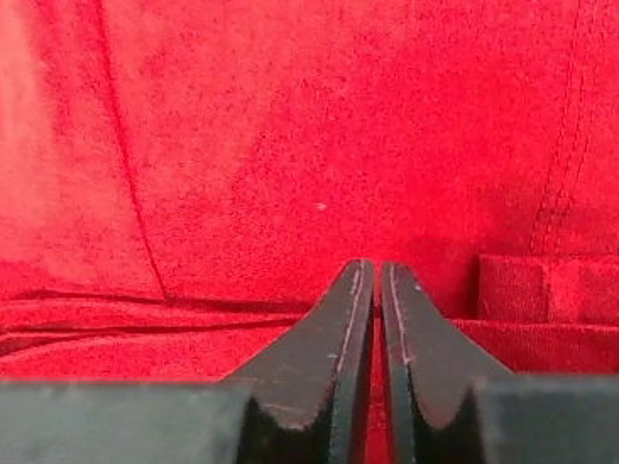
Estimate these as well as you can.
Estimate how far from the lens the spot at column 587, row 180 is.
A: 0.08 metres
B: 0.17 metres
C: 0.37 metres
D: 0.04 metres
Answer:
B
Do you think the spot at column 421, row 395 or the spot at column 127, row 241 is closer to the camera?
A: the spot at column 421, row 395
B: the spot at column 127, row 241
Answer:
A
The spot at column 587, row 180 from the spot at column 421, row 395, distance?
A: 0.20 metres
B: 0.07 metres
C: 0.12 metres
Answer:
C
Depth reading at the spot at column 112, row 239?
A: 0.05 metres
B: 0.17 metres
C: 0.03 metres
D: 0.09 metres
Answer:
B
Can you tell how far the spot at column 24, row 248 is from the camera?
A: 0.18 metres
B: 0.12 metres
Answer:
A
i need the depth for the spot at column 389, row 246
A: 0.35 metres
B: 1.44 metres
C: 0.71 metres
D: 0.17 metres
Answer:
D
